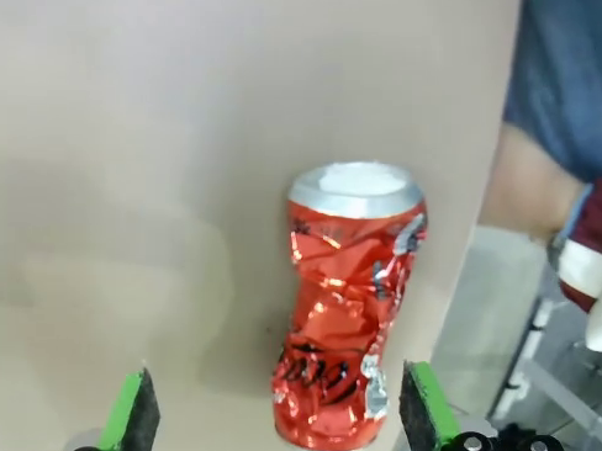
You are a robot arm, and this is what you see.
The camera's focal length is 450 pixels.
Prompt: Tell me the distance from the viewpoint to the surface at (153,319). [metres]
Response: roughly 0.193 m

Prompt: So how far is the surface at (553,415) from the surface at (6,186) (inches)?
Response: roughly 89.6 in

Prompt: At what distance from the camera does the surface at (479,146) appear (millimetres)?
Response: roughly 215 mm

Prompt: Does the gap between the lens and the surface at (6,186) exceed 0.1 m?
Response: yes

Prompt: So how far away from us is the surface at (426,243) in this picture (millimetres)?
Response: roughly 220 mm

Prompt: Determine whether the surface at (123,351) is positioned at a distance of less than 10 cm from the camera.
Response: no

